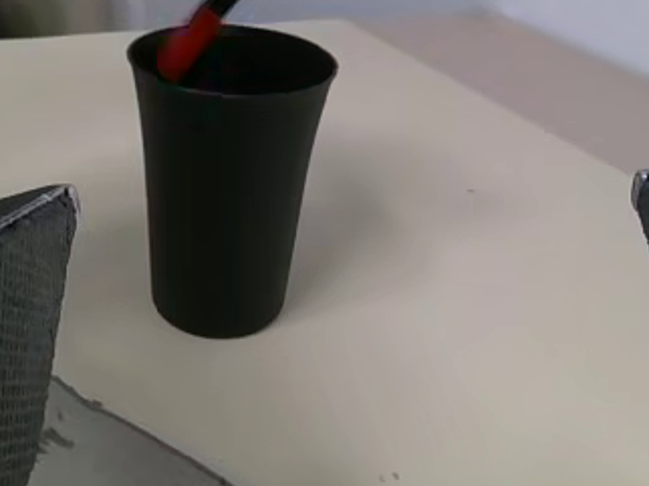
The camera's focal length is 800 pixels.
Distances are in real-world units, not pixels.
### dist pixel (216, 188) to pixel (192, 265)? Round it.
4 cm.

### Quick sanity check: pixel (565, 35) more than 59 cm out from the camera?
Yes.

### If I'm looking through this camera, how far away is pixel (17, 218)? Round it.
8 cm.

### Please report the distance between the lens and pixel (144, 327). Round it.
34 cm.

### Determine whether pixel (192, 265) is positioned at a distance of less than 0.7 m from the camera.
Yes.

